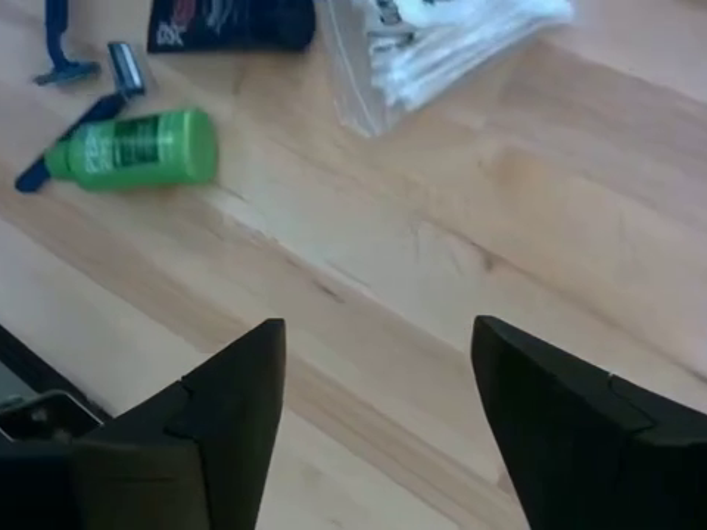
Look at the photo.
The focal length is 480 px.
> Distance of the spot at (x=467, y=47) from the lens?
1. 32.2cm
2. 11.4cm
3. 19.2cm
3
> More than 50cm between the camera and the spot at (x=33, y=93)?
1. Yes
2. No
2
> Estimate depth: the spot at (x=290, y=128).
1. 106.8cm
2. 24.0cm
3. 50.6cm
2
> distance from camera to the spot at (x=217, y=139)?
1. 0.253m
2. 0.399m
1
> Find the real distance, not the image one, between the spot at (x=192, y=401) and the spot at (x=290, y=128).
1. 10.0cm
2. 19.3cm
2
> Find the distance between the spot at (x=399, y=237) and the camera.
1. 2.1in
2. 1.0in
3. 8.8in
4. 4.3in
3
